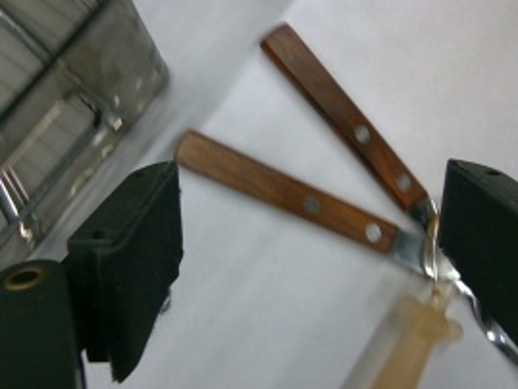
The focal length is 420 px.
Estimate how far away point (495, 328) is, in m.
0.17
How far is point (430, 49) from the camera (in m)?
0.20
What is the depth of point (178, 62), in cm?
19.2
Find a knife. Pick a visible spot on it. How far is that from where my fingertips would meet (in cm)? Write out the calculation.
Where the fingertips would meet: at (312, 185), depth ≈ 11.4 cm
Knife: at (284, 47), depth ≈ 18.3 cm
Forward = object depth − fingertip depth = 18.3 − 11.4 = 6.9 cm
Right of the fingertips ≈ -0.7 cm
Down from the fingertips ≈ -5.6 cm
Total distance = √(forward² + right² + down²) = √(6.9² + (-0.7)² + (-5.6)²) = 8.9 cm
